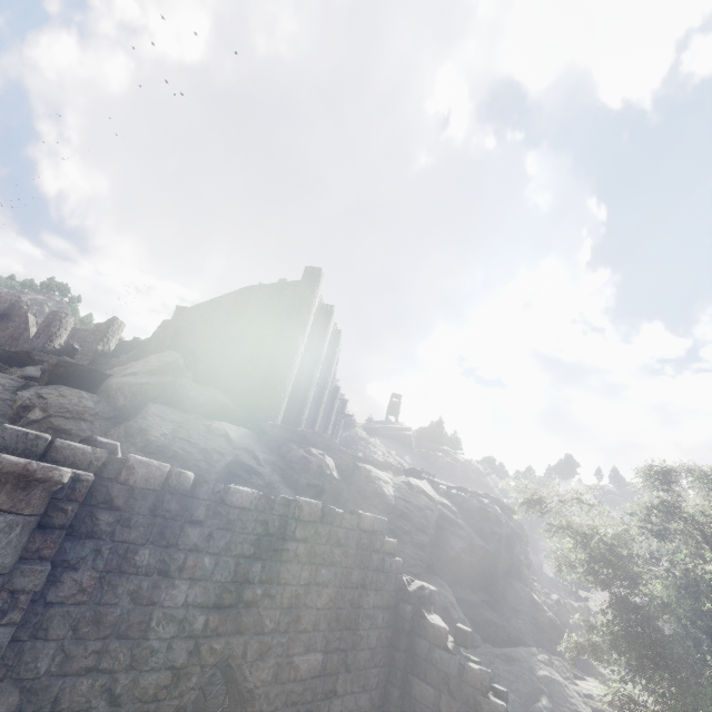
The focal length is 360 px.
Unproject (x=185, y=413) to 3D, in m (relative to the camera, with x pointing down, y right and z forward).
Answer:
(2.79, -8.31, 17.33)

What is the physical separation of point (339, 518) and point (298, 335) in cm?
1728

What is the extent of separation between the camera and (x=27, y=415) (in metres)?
13.8

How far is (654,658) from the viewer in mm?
10555

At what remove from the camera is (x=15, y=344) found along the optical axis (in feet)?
90.0

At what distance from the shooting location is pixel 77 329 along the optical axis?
4775 centimetres

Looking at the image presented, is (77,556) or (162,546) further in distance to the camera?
(162,546)

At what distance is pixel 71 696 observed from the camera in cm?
490

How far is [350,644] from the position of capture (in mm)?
8383

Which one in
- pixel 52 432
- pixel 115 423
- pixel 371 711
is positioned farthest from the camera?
pixel 115 423

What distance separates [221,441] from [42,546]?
1164cm

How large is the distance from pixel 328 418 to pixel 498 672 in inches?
969

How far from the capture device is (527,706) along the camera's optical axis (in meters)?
13.8

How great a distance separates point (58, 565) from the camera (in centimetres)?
498

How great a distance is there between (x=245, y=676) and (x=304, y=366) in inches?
851

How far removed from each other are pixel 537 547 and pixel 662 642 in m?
60.3

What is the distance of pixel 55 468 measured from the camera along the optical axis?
4.49 m

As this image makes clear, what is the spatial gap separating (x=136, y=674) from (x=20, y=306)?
34.7m

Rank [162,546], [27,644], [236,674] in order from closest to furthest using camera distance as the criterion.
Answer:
1. [27,644]
2. [162,546]
3. [236,674]

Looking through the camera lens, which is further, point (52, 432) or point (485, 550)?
point (485, 550)

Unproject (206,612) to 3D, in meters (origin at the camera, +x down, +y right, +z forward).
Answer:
(4.50, -2.63, 6.25)

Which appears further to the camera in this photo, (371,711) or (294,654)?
(371,711)

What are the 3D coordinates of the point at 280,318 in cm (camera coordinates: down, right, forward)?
(-269, -542, 2569)
